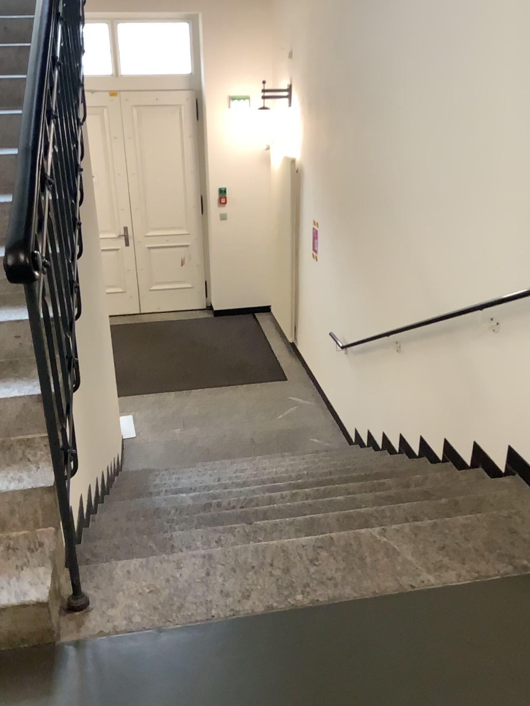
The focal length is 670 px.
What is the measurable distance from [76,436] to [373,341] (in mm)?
2240

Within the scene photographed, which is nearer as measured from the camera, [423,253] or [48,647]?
[48,647]

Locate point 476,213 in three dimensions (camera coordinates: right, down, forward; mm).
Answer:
(1016, -674, 3190)

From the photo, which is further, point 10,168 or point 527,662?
point 10,168

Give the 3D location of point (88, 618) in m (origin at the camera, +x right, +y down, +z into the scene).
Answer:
(-0.49, 0.75, 1.90)

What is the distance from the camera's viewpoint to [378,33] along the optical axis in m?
4.20

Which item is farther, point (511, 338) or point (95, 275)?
point (95, 275)

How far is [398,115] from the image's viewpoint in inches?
157

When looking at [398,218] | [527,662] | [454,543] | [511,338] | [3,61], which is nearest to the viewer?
[527,662]

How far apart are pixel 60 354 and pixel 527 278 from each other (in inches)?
80.6

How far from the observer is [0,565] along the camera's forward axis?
1.87 metres

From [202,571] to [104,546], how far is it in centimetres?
46

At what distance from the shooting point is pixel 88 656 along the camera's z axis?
1780mm

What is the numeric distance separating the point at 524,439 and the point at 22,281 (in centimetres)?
227

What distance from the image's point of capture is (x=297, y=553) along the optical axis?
2.16 meters

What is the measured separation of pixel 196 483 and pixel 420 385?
147 centimetres

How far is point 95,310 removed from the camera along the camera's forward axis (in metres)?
4.03

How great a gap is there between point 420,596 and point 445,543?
0.25 m

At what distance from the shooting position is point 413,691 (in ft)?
5.52

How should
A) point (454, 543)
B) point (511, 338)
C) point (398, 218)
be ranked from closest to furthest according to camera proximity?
point (454, 543)
point (511, 338)
point (398, 218)

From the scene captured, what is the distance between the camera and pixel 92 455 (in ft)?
11.2

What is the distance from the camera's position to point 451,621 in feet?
6.17

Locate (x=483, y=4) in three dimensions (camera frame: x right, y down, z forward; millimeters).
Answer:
(974, -1555, 2949)
